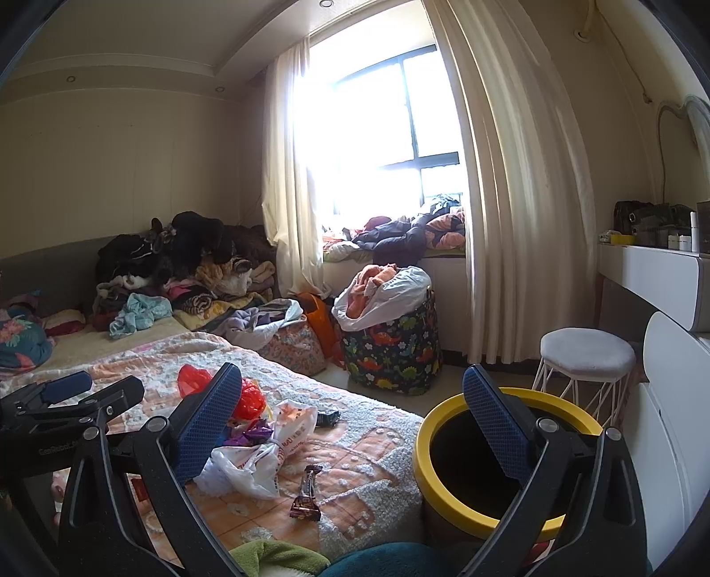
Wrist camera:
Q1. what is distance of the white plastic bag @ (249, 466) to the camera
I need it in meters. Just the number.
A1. 0.220

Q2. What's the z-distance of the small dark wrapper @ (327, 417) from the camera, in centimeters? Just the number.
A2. 37.7

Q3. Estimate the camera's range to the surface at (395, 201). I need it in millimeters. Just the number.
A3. 2324

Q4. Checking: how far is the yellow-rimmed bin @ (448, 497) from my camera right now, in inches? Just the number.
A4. 7.3

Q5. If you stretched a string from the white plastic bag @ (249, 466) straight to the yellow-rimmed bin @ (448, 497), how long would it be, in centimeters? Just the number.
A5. 19.6

